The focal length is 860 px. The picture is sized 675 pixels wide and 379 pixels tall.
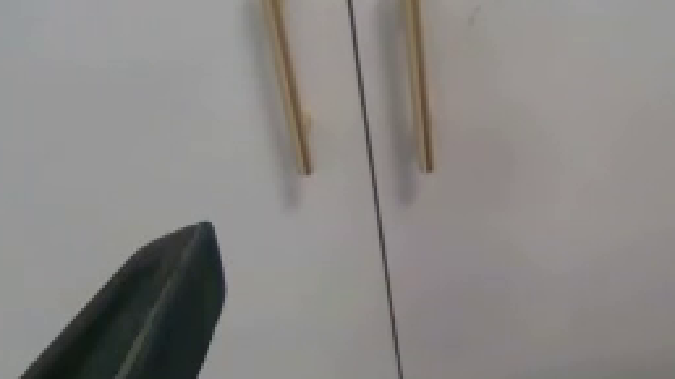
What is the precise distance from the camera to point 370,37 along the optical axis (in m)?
0.527

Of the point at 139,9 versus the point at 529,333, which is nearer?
the point at 139,9

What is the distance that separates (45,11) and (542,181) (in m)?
0.324

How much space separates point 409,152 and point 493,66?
0.275 ft

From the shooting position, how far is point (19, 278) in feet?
2.230

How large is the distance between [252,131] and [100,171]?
112 mm

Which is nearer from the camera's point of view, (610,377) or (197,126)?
(197,126)

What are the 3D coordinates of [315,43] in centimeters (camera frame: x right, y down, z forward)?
(-1.1, -8.7, 53.4)

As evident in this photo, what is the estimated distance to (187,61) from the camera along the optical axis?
0.553m

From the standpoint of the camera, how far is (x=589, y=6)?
0.498 meters

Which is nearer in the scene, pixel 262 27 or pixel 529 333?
pixel 262 27

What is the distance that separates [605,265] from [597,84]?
0.154 metres

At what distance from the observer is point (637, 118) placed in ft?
1.765

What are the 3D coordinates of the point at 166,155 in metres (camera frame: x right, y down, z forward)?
(-0.111, -0.021, 0.598)

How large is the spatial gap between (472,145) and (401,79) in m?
0.065

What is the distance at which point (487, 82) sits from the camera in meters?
0.535

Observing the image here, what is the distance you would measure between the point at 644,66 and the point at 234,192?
0.941 ft

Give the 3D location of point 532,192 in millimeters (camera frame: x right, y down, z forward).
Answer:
(136, 1, 582)

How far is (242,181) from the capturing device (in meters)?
0.602

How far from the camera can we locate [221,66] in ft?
1.812

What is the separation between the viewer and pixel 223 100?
56.6cm
